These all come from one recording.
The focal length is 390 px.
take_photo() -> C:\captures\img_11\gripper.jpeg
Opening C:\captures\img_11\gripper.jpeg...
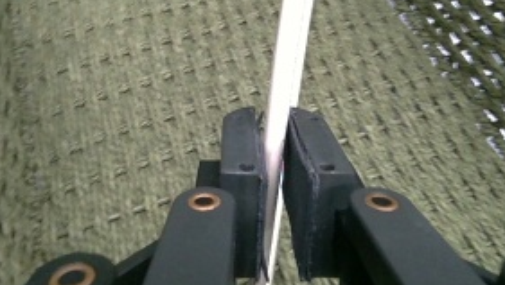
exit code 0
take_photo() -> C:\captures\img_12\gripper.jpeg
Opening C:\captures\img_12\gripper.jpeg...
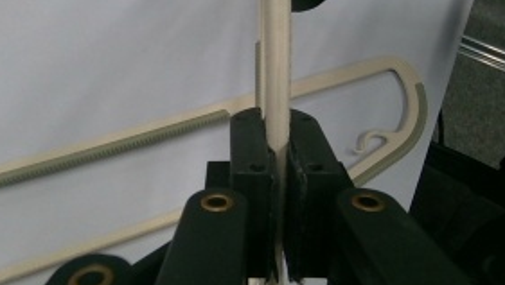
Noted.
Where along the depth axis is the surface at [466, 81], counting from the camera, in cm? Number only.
114.5
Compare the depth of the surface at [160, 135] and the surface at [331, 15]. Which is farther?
surface at [331, 15]
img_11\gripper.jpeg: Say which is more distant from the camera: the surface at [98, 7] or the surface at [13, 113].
surface at [98, 7]
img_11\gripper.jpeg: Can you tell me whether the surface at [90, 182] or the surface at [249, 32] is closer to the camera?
surface at [90, 182]
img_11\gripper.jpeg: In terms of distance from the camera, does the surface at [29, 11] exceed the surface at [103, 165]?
yes
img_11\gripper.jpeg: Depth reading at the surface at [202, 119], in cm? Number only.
22.0
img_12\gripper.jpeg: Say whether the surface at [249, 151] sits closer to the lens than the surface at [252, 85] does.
yes
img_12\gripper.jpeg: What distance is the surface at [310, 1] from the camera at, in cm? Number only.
12.8
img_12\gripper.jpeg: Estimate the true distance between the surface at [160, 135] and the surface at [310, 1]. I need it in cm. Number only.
13.3
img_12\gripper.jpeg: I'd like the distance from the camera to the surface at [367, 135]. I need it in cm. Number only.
24.8
